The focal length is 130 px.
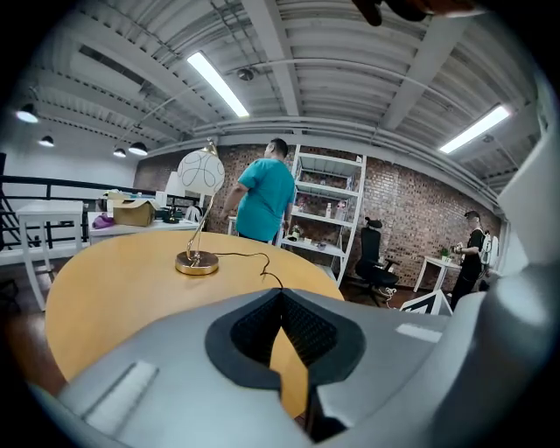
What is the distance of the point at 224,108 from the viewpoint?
2.247 m

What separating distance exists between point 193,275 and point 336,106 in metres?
2.868

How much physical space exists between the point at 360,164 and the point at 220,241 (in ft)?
6.212

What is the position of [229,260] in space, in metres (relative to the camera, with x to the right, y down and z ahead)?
(-0.210, 0.158, 0.526)

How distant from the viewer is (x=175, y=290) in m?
0.259

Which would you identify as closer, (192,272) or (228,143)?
(192,272)

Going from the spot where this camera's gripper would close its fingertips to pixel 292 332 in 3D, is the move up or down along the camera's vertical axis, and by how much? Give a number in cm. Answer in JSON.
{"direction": "down", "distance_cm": 3.1}

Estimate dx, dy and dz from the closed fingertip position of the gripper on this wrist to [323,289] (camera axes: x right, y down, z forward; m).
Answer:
(0.146, 0.181, 0.316)

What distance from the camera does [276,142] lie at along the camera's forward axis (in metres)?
1.162

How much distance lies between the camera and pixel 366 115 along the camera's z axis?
1.708 metres

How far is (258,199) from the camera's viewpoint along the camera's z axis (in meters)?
1.092

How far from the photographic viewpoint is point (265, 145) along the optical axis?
2.577 m

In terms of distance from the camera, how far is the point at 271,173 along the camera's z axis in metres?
1.045

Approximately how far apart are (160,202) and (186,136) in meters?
3.582

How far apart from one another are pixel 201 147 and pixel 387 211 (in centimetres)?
458.8

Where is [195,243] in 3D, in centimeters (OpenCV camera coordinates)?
(-44.2, 10.9, 62.2)

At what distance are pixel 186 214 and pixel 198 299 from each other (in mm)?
2561

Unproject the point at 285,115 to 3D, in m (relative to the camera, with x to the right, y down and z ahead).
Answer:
(0.125, -2.230, 2.276)

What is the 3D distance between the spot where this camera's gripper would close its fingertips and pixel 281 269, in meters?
0.459

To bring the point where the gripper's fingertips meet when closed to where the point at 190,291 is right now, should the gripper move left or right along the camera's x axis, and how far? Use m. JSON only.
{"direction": "left", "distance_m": 0.235}

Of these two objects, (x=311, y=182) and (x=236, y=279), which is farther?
(x=311, y=182)

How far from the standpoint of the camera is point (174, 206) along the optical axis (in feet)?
2.844

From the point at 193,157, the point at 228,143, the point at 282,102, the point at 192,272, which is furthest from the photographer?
the point at 228,143

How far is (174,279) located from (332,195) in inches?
87.47

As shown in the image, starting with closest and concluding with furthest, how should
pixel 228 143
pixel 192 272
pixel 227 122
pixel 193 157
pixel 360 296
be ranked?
pixel 193 157, pixel 192 272, pixel 360 296, pixel 227 122, pixel 228 143

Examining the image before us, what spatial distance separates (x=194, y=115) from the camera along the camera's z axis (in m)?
2.392

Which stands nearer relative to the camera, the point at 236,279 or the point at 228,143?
the point at 236,279
